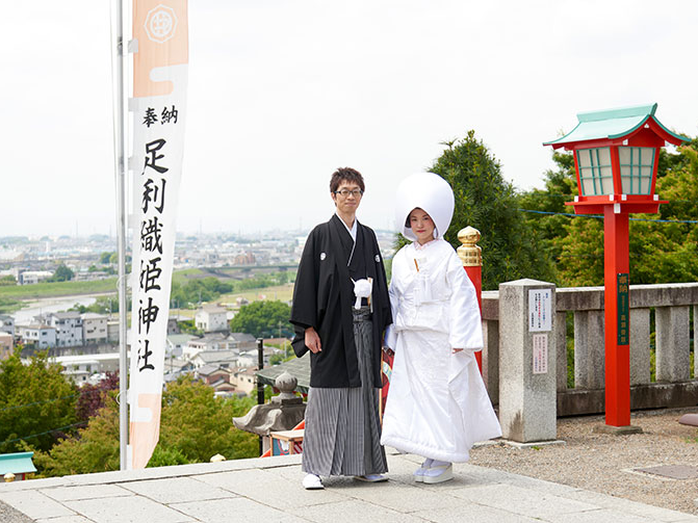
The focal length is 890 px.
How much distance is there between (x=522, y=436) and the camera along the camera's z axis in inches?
256

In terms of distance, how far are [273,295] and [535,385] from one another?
1859 inches

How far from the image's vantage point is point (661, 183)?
18292 millimetres

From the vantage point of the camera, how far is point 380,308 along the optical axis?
538cm

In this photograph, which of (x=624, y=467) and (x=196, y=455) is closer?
(x=624, y=467)

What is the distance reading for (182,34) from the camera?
30.2ft

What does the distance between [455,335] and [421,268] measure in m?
0.47

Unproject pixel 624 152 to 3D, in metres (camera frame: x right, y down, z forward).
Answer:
(2.08, -0.83, 6.75)

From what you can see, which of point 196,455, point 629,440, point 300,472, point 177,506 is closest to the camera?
point 177,506

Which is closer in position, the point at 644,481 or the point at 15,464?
the point at 644,481

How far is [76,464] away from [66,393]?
313 inches

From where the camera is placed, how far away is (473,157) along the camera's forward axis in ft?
30.5

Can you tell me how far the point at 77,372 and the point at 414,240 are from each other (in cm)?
4021

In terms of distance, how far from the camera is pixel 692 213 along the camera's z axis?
17.1 meters

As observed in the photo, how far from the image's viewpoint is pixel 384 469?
5.36 m

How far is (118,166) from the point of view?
9.08m

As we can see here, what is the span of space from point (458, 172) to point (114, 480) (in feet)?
16.9

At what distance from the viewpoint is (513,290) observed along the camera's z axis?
6513 millimetres

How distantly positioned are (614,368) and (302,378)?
18.6ft

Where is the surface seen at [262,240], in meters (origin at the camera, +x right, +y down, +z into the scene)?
(-6.84, -1.65, 70.66)

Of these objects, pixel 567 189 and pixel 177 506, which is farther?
pixel 567 189

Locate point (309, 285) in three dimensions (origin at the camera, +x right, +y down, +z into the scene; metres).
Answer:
(-0.23, 0.14, 5.23)

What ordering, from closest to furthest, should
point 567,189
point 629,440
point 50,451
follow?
point 629,440
point 567,189
point 50,451
